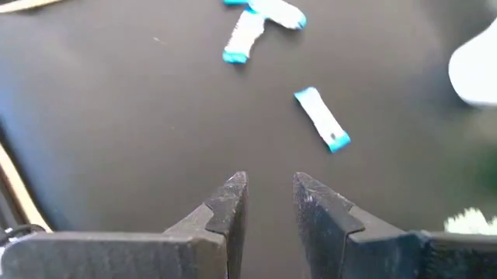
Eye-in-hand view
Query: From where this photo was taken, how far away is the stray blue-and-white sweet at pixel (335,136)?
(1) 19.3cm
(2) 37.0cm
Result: (2)
